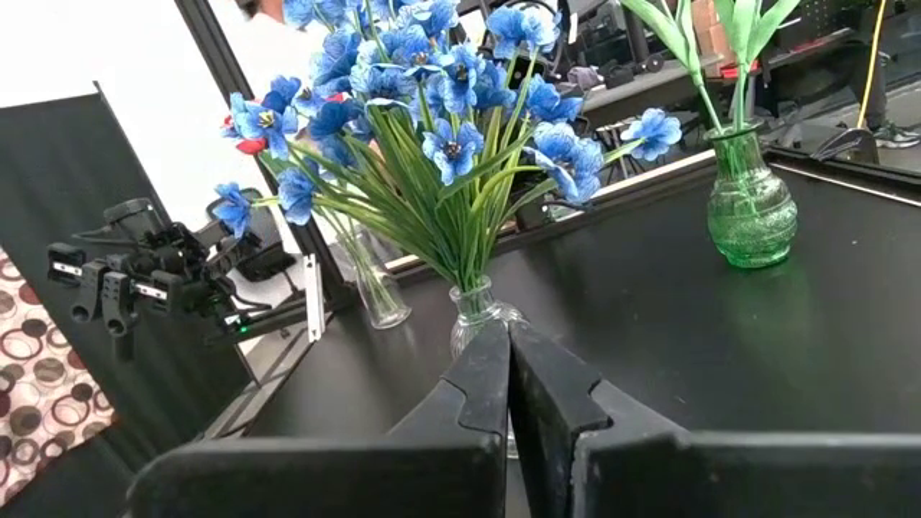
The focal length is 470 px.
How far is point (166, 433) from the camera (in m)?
2.25
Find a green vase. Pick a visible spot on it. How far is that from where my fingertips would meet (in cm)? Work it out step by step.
Where the fingertips would meet: at (514, 339), depth ≈ 10.9 cm
Green vase: at (750, 206), depth ≈ 43.1 cm
Forward = object depth - fingertip depth = 43.1 - 10.9 = 32.2 cm
Right of the fingertips ≈ 25.1 cm
Down from the fingertips ≈ -6.8 cm
Straight-line distance = √(forward² + right² + down²) = √(32.2² + 25.1² + (-6.8)²) = 41.4 cm
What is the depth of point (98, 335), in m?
2.09
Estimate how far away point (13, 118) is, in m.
1.91
